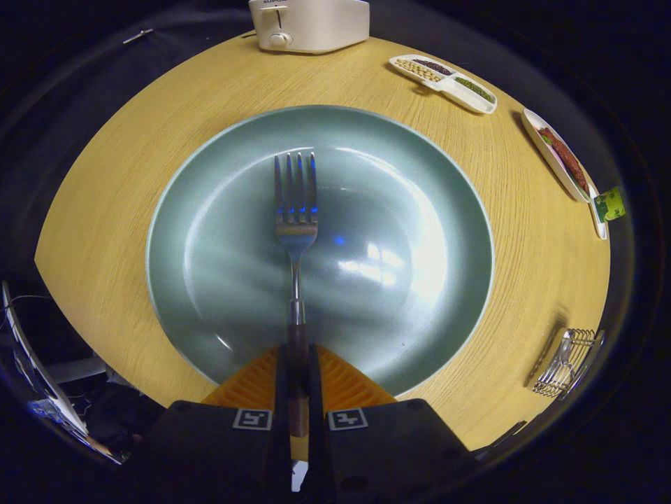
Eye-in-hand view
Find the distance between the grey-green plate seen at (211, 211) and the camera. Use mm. 140
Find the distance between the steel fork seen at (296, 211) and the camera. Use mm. 141
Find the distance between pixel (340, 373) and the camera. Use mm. 103
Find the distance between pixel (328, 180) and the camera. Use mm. 155
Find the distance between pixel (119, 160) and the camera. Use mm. 158
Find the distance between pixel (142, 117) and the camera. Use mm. 173
